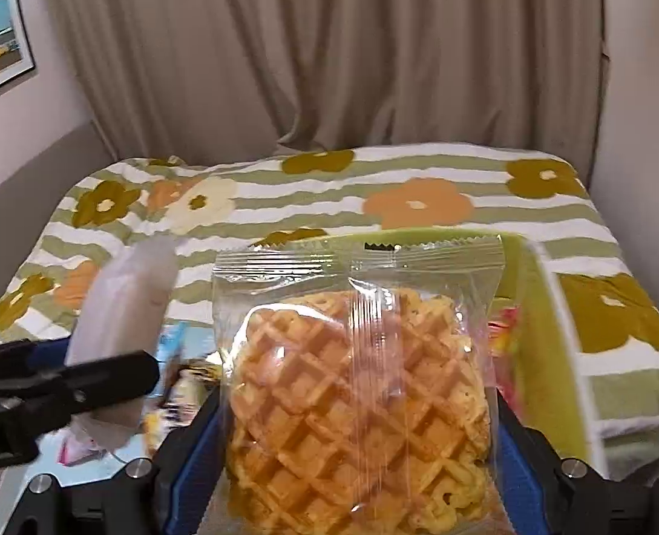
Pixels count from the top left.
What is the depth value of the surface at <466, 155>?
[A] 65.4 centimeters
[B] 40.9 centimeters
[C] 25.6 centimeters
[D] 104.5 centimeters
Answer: D
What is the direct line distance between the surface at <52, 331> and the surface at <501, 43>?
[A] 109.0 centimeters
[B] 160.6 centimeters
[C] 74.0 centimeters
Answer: B
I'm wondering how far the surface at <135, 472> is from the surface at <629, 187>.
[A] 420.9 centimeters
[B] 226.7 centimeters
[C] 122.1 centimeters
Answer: C
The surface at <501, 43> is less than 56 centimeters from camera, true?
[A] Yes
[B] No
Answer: B
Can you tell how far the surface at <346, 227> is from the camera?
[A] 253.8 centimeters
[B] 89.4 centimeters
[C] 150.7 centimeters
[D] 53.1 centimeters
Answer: B
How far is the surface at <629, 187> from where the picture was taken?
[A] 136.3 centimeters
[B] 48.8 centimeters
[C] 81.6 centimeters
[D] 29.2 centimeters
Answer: C
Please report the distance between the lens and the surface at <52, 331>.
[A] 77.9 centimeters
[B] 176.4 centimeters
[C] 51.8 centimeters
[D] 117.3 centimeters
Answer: A
